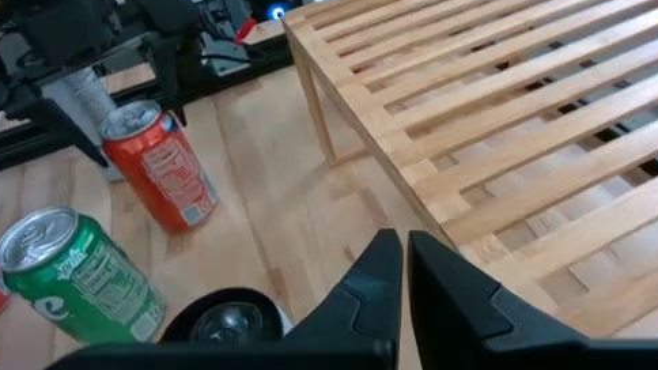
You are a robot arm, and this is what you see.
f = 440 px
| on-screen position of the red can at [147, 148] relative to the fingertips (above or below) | above |
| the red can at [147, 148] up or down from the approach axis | down |
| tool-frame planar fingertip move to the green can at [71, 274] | 208 millimeters to the left, then 105 millimeters down |
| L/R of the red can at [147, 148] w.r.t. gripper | left |
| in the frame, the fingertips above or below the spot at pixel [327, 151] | below |
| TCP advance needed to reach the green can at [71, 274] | 150 millimeters |
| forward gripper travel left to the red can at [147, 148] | 268 millimeters |
